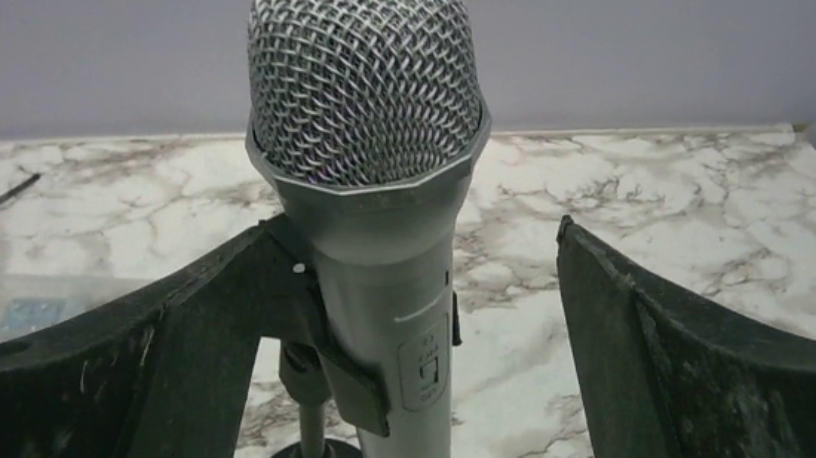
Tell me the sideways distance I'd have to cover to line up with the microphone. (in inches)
0.2 in to the left.
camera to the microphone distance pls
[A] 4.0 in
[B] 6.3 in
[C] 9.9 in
A
